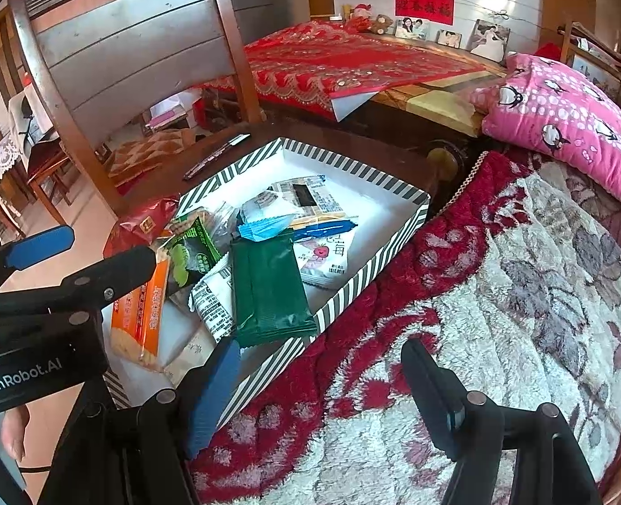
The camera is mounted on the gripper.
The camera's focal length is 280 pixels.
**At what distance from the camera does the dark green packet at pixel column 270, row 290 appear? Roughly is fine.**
187 millimetres

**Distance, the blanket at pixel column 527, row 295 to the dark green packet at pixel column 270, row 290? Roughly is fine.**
241 millimetres

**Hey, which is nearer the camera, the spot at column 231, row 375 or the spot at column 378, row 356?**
the spot at column 231, row 375

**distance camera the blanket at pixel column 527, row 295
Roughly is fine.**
208 millimetres

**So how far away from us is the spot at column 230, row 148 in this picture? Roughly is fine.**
441 millimetres

